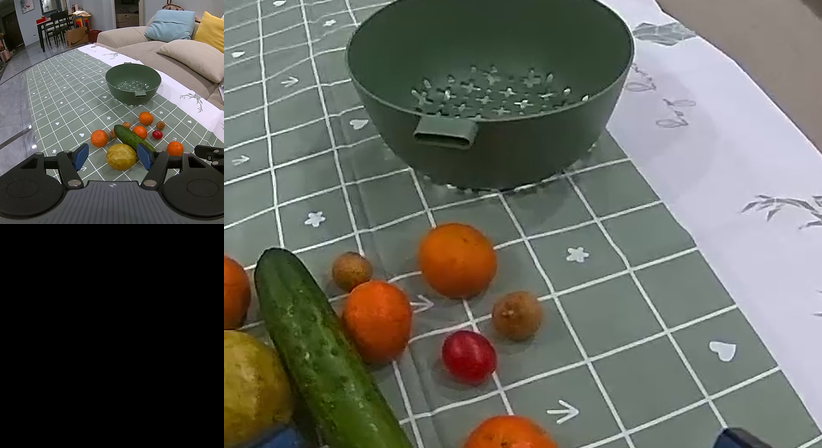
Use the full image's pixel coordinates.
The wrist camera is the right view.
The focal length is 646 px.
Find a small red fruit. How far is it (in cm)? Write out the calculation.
Pixel: (468, 354)
Edge pixels: (447, 336), (489, 379)
Size in the image = sqrt((489 - 447)^2 + (379 - 336)^2) = 60 px
Actual size ≈ 3.0 cm
Depth = focal length * actual size / size in the image = 646 * 3.0 / 60 = 32.3 cm
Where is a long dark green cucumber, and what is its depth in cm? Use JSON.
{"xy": [338, 378], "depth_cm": 28.8}
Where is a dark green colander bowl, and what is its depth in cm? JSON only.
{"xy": [388, 44], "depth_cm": 45.3}
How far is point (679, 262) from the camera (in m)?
0.383
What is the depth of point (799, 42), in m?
0.549
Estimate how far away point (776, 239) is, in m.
0.392
